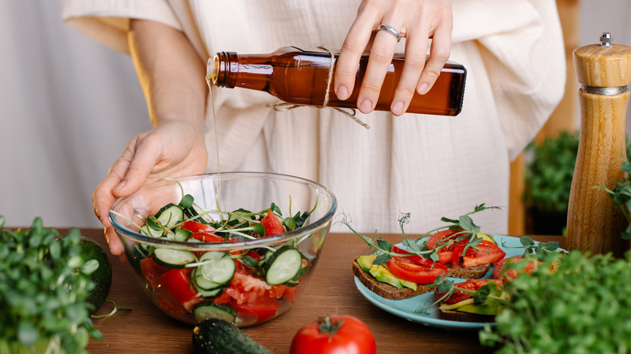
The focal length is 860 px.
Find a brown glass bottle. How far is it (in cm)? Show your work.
Position in the image: (312, 81)
Edge pixels: (208, 66), (463, 95)
Span in the image = sqrt((463 - 208)^2 + (95 - 66)^2) = 257 px
True span: about 25.9 cm
Depth = focal length * true span / span in the image = 860 * 25.9 / 257 = 86.7 cm
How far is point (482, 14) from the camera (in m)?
1.101
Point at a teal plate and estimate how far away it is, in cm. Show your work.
Position in the image: (429, 297)
Edge pixels: (392, 313), (522, 252)
Span in the image = sqrt((522 - 392)^2 + (313 - 252)^2) = 144 px
True span: about 13.2 cm
Depth = focal length * true span / span in the image = 860 * 13.2 / 144 = 78.8 cm
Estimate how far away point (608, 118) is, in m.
0.831
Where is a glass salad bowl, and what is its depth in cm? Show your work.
Position in the image: (224, 243)
Edge pixels: (125, 250), (326, 235)
Span in the image = sqrt((326 - 125)^2 + (250 - 235)^2) = 202 px
True span: about 18.5 cm
Depth = focal length * true span / span in the image = 860 * 18.5 / 202 = 78.8 cm
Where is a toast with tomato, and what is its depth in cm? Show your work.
Position in the image: (397, 274)
Edge pixels: (353, 271), (446, 273)
Span in the image = sqrt((446 - 353)^2 + (273 - 271)^2) = 93 px
True span: about 8.9 cm
Depth = focal length * true span / span in the image = 860 * 8.9 / 93 = 82.3 cm
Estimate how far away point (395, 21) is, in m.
0.849
